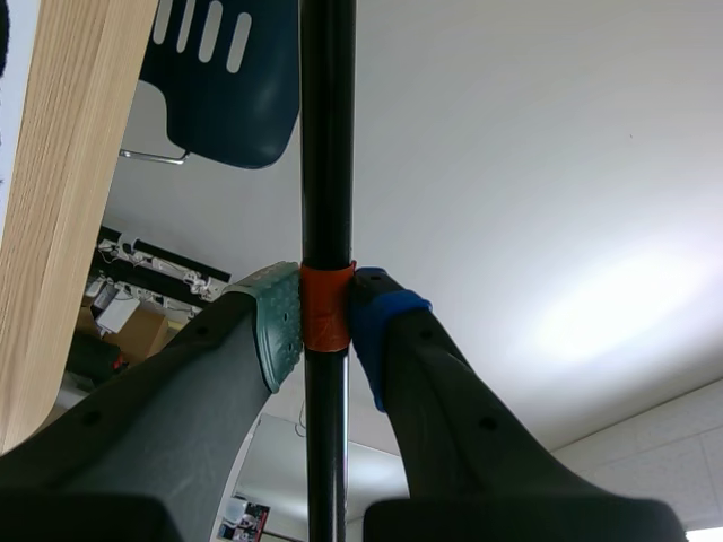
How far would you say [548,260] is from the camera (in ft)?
4.37

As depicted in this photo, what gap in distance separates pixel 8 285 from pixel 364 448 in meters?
2.23

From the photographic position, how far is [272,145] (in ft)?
2.78

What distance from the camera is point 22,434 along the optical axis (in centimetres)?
43.7

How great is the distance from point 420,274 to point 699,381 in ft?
3.61

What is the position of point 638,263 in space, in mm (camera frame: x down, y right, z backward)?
(-14, 781, -1266)

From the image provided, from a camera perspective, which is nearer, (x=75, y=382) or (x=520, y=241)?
(x=520, y=241)

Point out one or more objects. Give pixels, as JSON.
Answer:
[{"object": "orange band", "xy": [325, 308]}, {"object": "rod", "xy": [325, 137]}]

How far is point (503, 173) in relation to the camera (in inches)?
45.06

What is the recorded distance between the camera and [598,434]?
2.02 m

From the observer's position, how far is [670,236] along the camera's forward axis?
117.5 cm

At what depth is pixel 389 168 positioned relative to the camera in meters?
1.21

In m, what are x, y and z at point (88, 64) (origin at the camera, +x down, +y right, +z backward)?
(-0.161, -0.221, -0.345)

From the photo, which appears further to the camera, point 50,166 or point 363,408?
point 363,408

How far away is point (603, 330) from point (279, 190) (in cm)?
117.7

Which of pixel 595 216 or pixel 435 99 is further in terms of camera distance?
pixel 595 216

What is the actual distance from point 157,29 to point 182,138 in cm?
22.1

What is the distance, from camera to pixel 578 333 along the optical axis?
1555 millimetres
